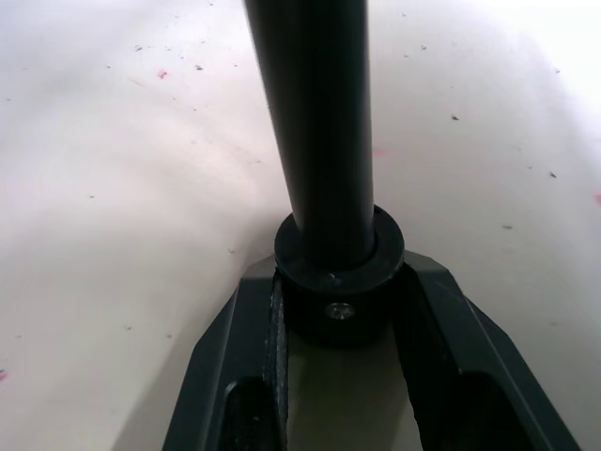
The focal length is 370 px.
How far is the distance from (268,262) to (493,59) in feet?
0.550

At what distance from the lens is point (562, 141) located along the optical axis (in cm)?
14.1

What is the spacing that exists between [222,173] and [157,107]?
0.053 m

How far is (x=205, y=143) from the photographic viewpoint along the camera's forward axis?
14.0 centimetres

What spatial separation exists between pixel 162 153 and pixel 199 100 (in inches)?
1.44

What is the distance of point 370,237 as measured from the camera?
0.078 metres

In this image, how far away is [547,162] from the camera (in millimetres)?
134

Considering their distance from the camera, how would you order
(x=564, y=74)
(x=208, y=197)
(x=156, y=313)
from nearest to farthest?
1. (x=156, y=313)
2. (x=208, y=197)
3. (x=564, y=74)

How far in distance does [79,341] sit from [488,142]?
15.0cm

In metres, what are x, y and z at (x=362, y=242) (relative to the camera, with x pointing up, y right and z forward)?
(-0.004, 0.012, 0.075)

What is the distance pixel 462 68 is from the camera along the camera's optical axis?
0.176 m

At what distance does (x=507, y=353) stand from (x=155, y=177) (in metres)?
0.115

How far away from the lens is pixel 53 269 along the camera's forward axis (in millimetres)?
105

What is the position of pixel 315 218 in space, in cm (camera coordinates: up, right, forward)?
(0.1, 0.3, 7.1)

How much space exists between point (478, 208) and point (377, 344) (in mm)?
59

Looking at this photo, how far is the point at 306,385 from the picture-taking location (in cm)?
8.7

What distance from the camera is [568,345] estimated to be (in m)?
0.090

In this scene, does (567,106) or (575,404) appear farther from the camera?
(567,106)

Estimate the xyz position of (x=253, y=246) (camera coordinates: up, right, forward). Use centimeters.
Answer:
(-0.6, -1.4, 11.0)

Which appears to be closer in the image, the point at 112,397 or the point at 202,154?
the point at 112,397

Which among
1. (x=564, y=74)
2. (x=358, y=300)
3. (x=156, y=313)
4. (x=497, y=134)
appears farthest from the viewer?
(x=564, y=74)

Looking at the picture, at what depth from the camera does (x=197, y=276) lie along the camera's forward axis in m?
0.103

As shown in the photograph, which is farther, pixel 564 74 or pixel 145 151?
pixel 564 74
